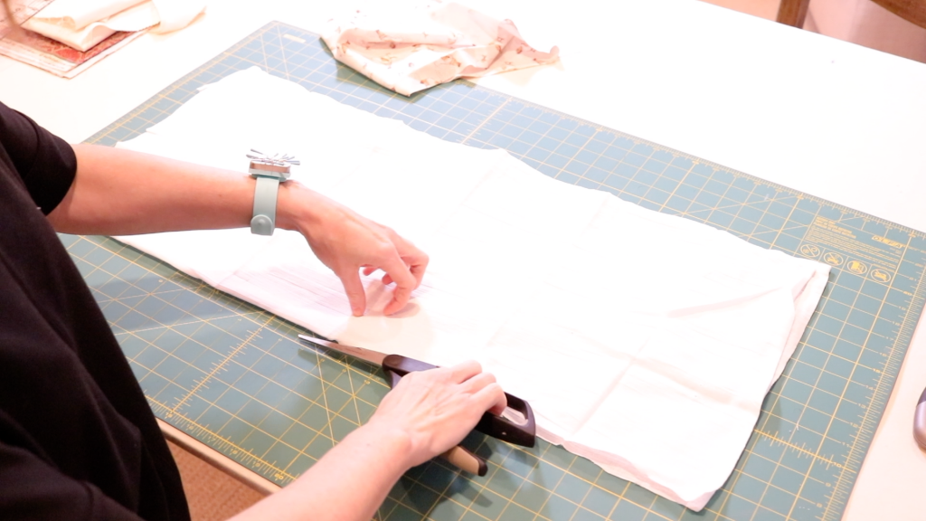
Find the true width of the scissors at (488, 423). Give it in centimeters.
8.0cm
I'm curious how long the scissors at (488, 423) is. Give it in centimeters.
23.1cm
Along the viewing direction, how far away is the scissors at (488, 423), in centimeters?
102.0cm
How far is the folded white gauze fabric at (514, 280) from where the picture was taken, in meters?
1.160m
